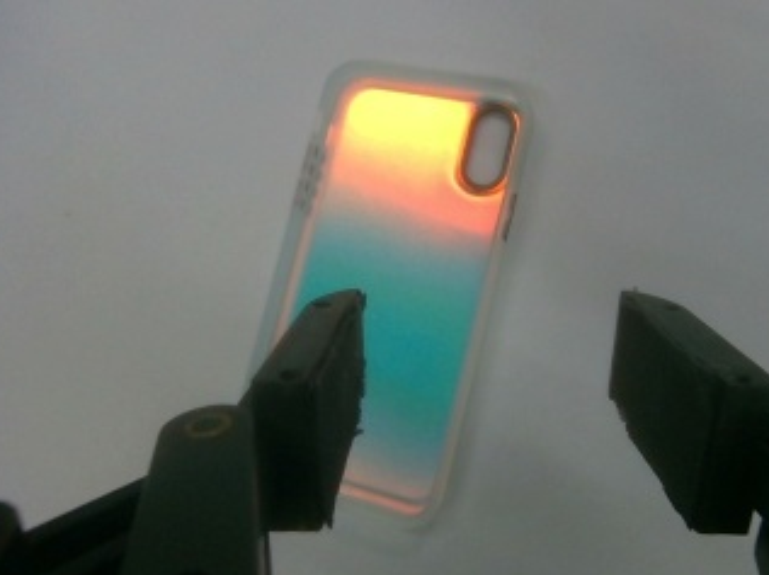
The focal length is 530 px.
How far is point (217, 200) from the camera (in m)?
0.20
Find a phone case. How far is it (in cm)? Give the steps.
Position in the image: (401, 219)
Opposite edges: (281, 257), (486, 307)
Size in the image = sqrt((486 - 281)**2 + (307 - 257)**2) = 211 px
Real size ~ 7.7 cm
Depth = focal length * real size / size in the image = 530 * 7.7 / 211 = 19.3 cm
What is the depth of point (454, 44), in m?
0.19
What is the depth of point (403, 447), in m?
0.18
